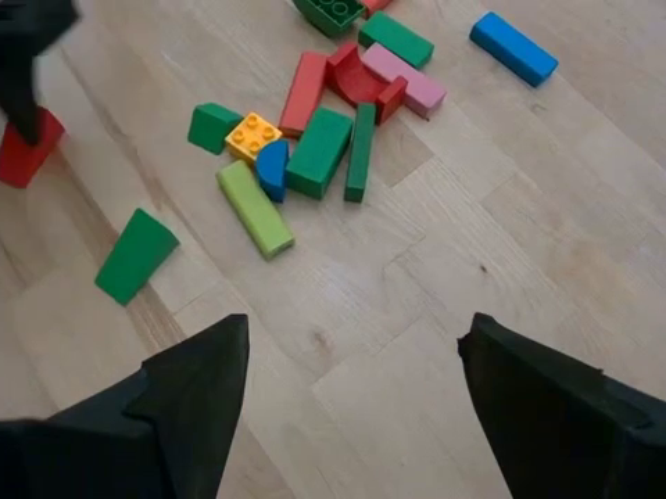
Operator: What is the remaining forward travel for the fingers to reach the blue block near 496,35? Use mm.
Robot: ~327 millimetres
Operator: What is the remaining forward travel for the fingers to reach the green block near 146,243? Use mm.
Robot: ~205 millimetres
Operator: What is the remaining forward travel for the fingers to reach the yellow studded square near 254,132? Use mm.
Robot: ~257 millimetres
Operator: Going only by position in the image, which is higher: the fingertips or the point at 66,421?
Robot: the fingertips
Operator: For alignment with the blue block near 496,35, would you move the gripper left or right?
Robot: right
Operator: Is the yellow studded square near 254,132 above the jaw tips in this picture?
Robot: yes
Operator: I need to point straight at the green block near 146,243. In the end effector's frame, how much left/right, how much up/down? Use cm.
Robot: left 13.3 centimetres; down 5.0 centimetres
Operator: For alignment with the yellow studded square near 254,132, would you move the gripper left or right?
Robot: left
